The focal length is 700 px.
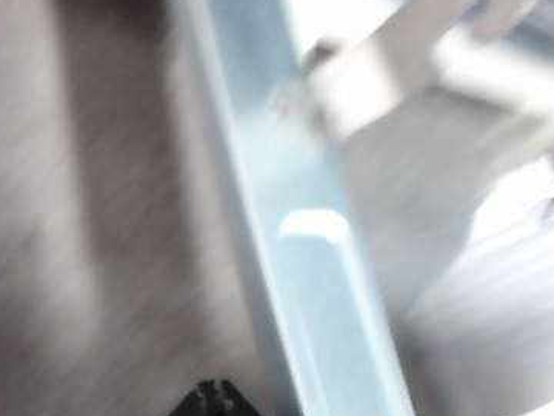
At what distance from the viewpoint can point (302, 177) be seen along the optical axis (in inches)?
6.94

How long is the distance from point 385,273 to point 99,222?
10.6 centimetres

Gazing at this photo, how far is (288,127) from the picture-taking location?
179 mm

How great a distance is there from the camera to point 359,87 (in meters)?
0.20

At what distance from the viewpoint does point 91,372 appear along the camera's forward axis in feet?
0.49

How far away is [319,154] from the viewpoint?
18.5 centimetres

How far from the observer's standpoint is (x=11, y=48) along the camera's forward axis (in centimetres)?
15.8

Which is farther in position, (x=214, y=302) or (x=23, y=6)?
(x=214, y=302)

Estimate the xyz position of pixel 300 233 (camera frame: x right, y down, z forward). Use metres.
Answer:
(0.006, 0.006, 0.168)

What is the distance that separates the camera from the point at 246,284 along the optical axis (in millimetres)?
157

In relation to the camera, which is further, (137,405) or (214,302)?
(214,302)

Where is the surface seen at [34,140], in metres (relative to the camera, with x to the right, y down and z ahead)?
(-0.055, -0.015, 0.156)

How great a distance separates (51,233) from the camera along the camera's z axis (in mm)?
153

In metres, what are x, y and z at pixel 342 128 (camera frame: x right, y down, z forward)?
(0.018, -0.022, 0.198)

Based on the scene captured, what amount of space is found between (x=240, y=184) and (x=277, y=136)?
0.02m

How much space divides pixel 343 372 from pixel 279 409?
1.8cm

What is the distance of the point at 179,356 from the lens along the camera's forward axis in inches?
6.68

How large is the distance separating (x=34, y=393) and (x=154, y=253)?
0.159 feet

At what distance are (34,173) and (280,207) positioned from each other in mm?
57

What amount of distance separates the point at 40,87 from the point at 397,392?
114 mm
